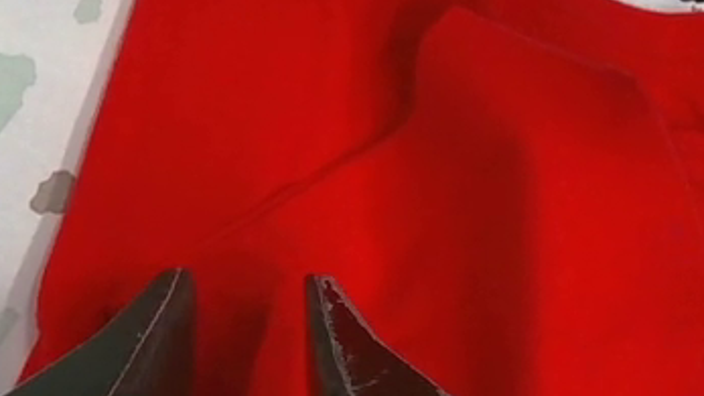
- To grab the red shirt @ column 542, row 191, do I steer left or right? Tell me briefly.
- Right, I think.
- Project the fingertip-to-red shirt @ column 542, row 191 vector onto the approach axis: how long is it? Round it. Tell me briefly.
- 2 centimetres along the approach axis.
